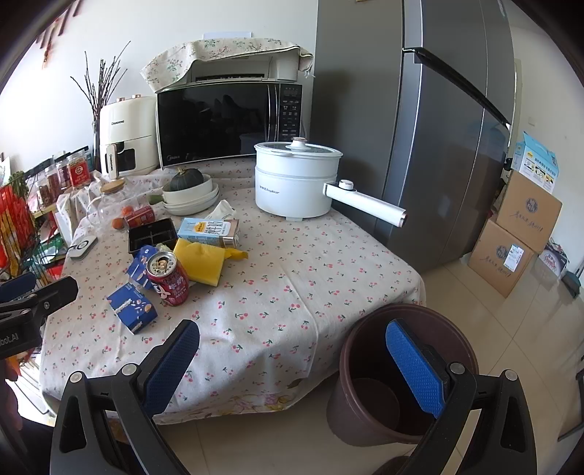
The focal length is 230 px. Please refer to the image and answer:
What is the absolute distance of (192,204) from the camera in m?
0.542

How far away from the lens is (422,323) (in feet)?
1.244

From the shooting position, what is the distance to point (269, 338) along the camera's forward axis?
28.1 cm

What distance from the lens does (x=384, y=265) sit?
44.0 centimetres

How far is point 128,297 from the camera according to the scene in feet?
0.962

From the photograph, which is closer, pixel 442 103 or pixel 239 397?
pixel 239 397

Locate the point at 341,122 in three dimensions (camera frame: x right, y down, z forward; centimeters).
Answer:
(17.6, -49.2, 70.5)

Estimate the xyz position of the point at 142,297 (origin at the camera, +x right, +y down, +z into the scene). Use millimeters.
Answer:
(-242, 65, 298)

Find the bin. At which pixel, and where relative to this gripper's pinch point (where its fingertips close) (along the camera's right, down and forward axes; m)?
(374, 396), offset (0.189, 0.290, 0.302)

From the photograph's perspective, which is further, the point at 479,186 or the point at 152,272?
the point at 479,186

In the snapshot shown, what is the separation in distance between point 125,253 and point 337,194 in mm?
524

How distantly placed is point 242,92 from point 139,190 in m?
0.447

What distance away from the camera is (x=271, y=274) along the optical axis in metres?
0.392

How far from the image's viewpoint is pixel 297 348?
0.295 metres

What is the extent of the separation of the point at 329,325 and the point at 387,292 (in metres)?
0.132

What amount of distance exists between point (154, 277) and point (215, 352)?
13.0cm

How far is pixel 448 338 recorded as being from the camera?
0.342m

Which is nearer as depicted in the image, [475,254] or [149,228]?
[149,228]
